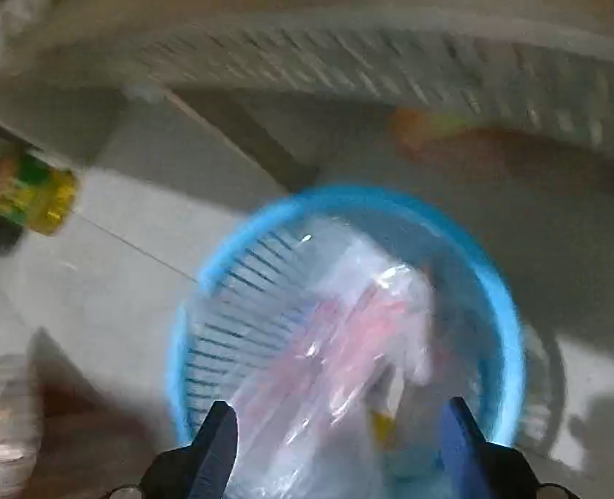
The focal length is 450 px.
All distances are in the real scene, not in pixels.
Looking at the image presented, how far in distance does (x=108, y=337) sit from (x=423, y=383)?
1.977 feet

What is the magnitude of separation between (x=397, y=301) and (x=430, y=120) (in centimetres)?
31.8

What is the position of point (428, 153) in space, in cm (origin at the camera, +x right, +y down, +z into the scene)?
(15.2, -12.4, 54.8)

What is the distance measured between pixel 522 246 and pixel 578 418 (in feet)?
0.638

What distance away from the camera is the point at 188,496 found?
78 millimetres

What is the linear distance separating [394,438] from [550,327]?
211mm

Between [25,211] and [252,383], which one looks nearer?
[252,383]

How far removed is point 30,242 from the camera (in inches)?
40.51

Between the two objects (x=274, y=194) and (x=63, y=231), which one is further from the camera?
(x=63, y=231)

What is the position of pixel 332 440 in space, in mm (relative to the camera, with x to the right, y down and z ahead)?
(19, 150, 331)

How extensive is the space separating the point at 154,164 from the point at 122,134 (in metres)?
0.200

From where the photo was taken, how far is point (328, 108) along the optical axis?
656 mm

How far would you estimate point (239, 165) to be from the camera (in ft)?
2.327

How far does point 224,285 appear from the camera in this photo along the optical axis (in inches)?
14.42

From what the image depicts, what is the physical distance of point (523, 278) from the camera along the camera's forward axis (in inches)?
17.27

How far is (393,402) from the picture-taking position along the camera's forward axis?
0.335 meters

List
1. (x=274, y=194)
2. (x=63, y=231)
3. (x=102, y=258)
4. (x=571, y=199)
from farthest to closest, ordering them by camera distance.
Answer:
(x=63, y=231)
(x=102, y=258)
(x=274, y=194)
(x=571, y=199)

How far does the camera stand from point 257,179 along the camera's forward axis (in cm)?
67.8

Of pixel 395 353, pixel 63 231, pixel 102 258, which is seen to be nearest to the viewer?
pixel 395 353

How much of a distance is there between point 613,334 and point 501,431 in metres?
0.249

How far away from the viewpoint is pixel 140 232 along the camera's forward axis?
781mm

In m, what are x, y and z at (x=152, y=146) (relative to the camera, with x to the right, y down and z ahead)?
(-0.314, -0.215, 0.863)
